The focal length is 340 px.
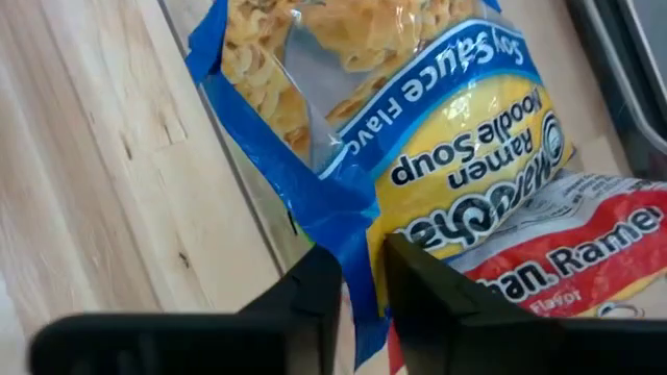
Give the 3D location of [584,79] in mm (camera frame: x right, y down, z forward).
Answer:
(173, -75, 232)

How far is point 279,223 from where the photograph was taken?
8.44 inches

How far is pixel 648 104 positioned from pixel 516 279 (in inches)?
8.01

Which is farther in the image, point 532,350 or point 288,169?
point 288,169

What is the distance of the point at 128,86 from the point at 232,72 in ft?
0.51

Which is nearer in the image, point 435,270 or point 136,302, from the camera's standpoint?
point 435,270

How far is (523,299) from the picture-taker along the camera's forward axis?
0.348 ft

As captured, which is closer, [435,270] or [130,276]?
[435,270]

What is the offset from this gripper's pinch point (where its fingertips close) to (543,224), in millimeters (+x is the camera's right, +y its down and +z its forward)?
(62, -6, 7)

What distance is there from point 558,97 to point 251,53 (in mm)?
224

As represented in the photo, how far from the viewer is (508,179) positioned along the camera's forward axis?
111 millimetres

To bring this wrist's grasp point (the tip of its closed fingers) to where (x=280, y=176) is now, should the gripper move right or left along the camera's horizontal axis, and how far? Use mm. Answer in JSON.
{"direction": "left", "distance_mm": 26}

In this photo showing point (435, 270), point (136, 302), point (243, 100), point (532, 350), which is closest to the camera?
point (532, 350)

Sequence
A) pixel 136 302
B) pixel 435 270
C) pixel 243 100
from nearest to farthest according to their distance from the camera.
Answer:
pixel 435 270 < pixel 243 100 < pixel 136 302

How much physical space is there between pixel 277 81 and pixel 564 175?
0.394 feet

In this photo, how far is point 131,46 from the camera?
21.1cm

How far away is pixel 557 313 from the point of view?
4.05 inches

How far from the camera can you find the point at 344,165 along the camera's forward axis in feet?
0.32

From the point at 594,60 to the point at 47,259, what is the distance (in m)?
0.38

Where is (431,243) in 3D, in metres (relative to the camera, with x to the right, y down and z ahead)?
(0.031, 0.018, 0.108)

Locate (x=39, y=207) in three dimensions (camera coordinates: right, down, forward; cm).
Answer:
(-18.0, 1.2, 20.5)

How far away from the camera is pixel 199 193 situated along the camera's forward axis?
0.694 ft

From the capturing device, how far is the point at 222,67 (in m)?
0.10

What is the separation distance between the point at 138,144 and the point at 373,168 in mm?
172

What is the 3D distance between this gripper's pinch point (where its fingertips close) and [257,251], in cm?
12.1

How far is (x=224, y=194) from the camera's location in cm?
21.2

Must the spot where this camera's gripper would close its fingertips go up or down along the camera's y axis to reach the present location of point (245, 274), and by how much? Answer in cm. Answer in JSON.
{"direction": "down", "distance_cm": 3.6}
